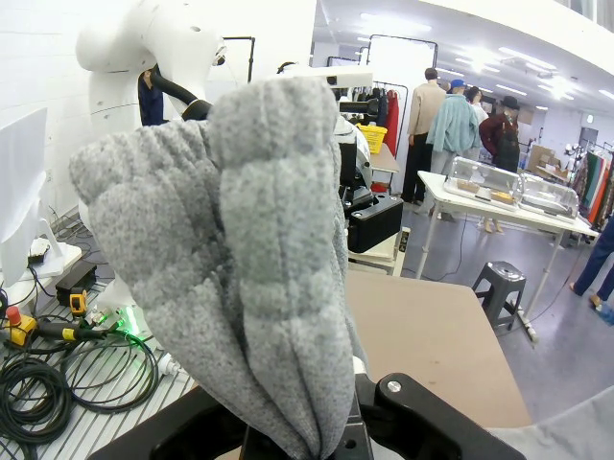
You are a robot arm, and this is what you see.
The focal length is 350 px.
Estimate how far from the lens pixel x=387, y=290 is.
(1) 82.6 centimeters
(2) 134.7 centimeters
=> 1
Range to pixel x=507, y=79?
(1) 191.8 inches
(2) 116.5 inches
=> 1
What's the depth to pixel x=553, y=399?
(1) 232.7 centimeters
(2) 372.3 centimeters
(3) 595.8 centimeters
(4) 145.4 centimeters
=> 4
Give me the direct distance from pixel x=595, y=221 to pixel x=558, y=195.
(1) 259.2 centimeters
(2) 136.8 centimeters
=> 1
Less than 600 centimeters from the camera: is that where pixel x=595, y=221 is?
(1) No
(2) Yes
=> 2
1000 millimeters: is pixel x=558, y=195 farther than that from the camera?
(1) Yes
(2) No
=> 1
